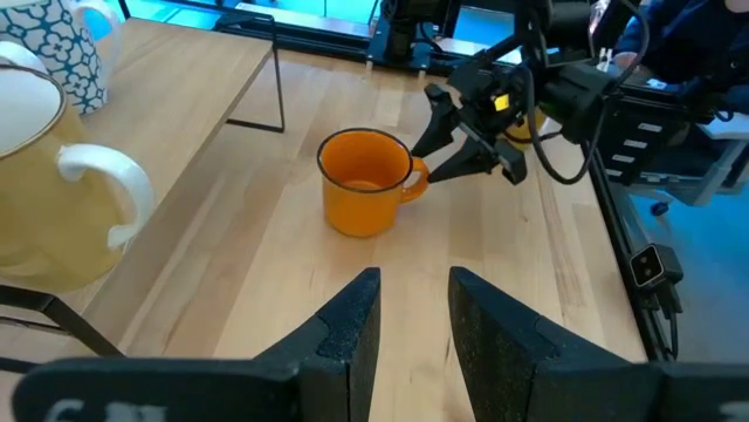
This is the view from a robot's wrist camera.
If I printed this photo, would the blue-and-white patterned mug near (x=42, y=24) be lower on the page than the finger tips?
no
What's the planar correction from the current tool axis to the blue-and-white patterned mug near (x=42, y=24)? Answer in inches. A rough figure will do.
left by 11 in / up by 4 in
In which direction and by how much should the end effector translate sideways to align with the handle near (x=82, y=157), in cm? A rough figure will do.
left by 16 cm
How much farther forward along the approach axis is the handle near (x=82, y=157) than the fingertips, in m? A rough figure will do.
about 0.09 m
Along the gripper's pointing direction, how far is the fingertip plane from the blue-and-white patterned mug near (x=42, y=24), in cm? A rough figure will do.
about 24 cm
